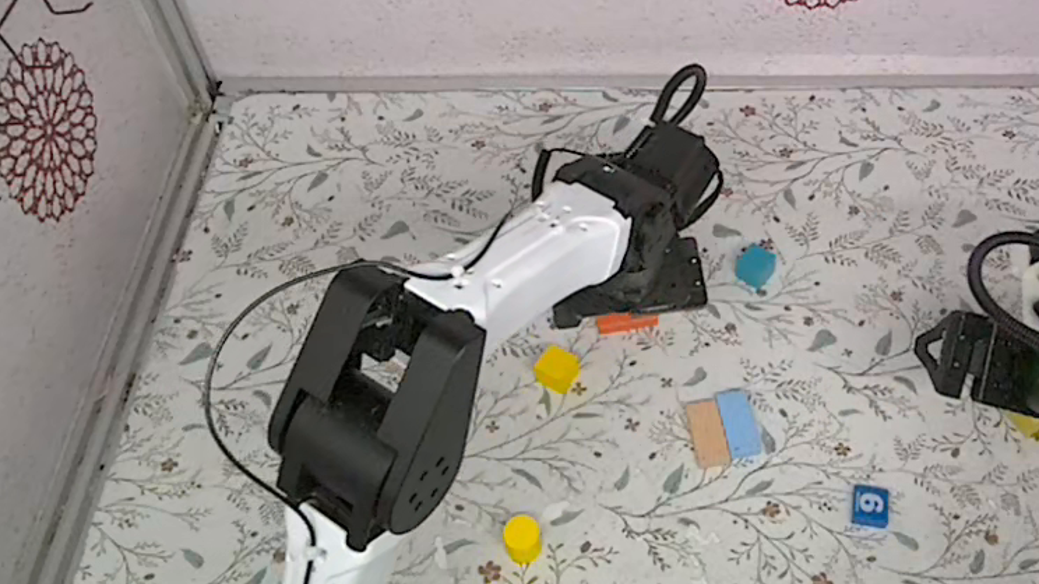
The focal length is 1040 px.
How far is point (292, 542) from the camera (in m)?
0.59
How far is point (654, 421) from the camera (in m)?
0.96
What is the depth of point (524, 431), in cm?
96.2
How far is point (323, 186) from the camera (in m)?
1.15
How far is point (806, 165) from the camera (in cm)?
116.6
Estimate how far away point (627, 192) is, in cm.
72.7
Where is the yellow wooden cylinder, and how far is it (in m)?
(521, 538), 0.868 m
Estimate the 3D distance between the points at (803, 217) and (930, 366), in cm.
31.5
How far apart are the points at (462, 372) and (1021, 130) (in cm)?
85.7
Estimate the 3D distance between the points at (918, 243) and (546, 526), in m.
0.48
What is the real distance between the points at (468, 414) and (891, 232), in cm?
64.4
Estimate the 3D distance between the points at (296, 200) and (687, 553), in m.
0.57
